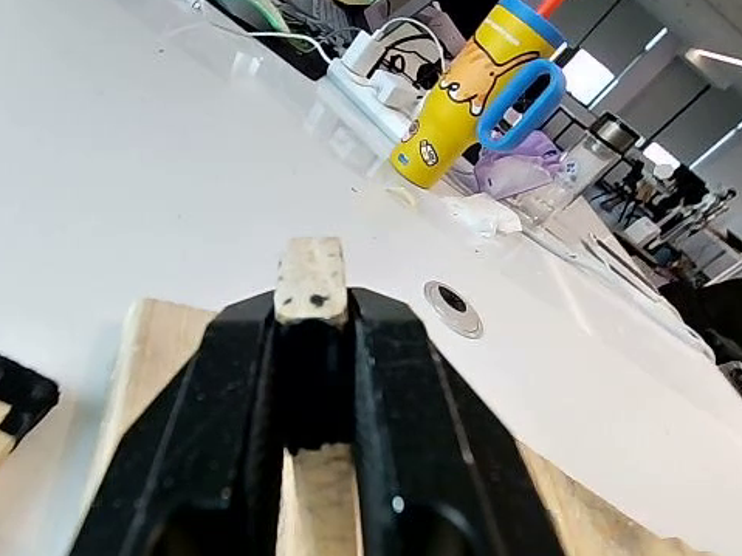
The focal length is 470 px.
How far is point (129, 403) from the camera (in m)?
0.15
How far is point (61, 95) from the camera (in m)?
0.29
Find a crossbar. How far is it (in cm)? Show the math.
Pixel: (313, 279)
Edge pixels: (278, 281), (346, 281)
Size in pixels = 346 - 278 = 68 px
True size ≈ 1.2 cm
Depth = focal length · true size / size in pixels = 470 · 1.2 / 68 = 8.3 cm
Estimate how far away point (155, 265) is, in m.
0.23
